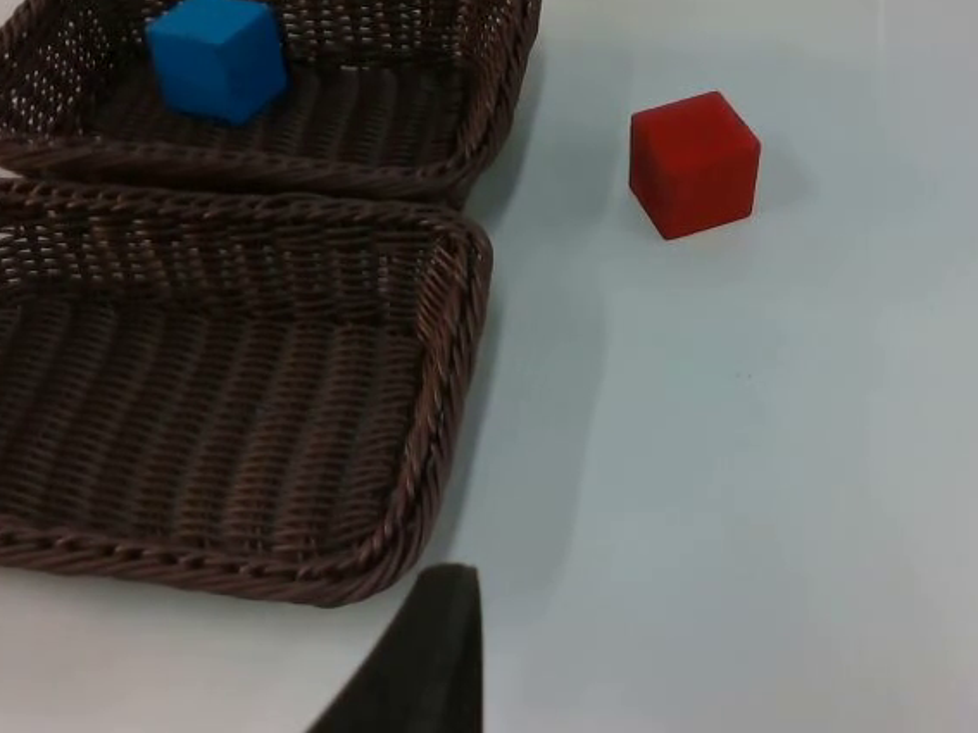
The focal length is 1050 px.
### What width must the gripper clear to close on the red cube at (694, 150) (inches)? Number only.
2.8

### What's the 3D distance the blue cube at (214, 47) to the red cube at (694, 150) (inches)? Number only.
10.1

